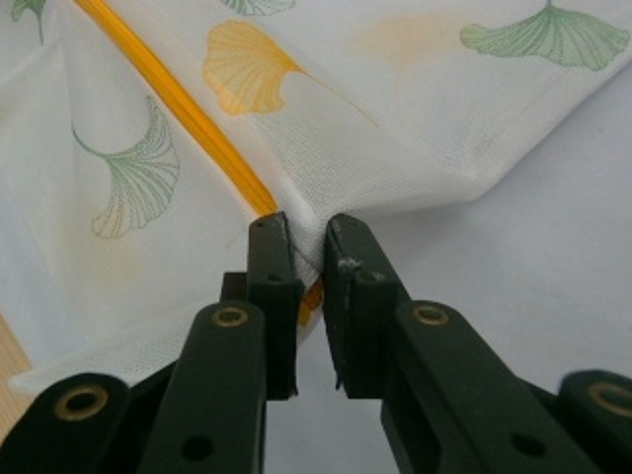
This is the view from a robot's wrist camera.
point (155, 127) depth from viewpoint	173 mm.
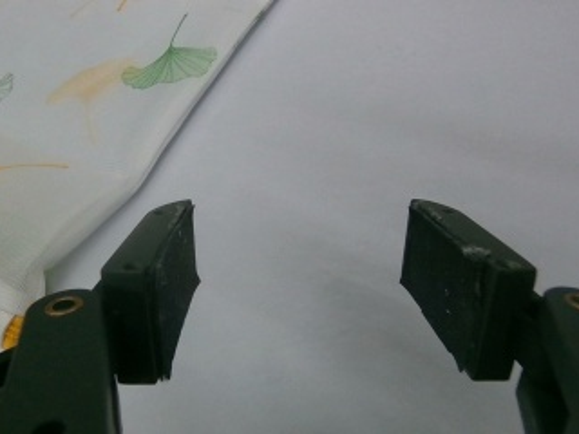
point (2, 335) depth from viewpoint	146 mm.
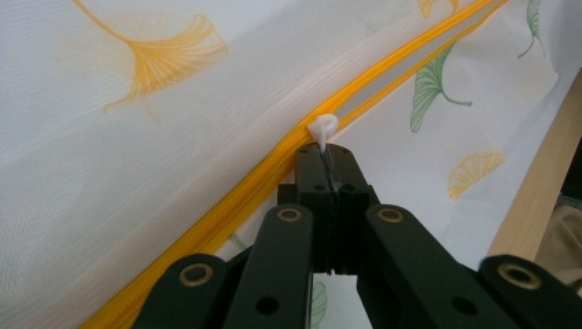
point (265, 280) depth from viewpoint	55 mm.
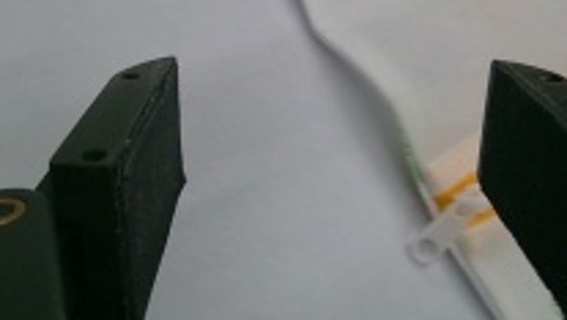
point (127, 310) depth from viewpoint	79 mm.
